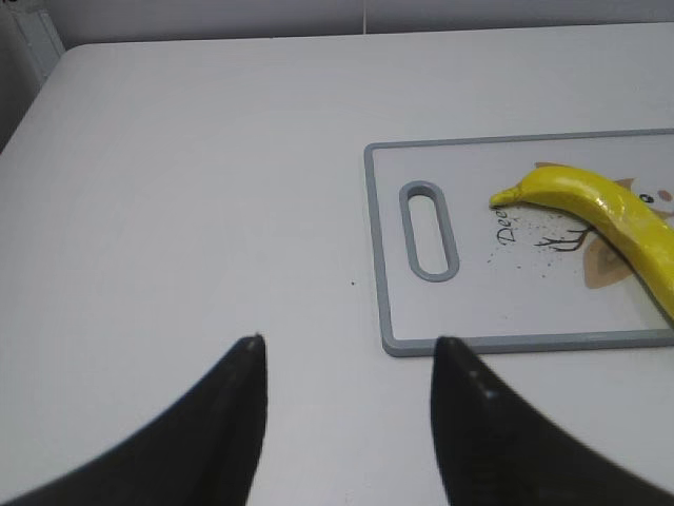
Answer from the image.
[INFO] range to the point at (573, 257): 0.408 m
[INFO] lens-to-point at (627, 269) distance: 0.398 m
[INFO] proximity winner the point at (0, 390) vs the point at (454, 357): The point at (454, 357)
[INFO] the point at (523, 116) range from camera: 0.529 m
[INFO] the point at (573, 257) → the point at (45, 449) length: 0.400 m
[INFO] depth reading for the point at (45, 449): 0.340 m
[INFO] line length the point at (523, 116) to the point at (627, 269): 0.200 m
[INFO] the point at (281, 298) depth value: 0.405 m
